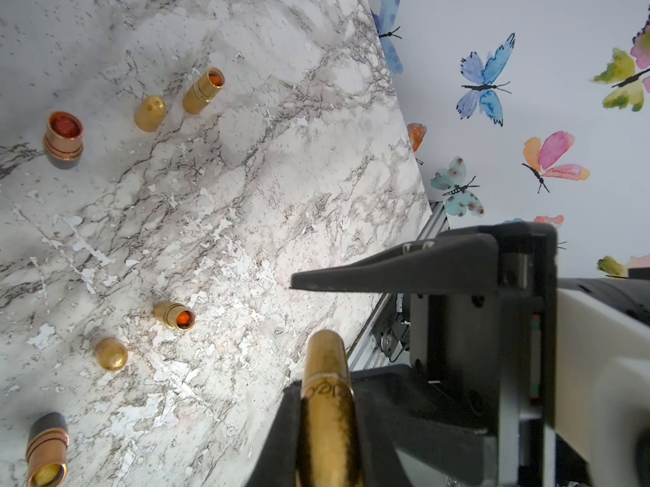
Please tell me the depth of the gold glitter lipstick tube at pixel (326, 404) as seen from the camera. 3.0 in
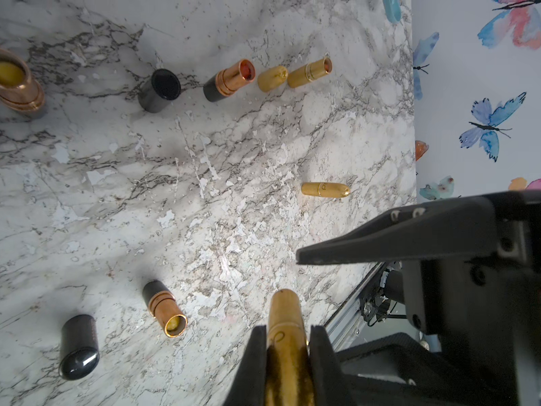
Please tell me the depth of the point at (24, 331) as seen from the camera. 6.6 in
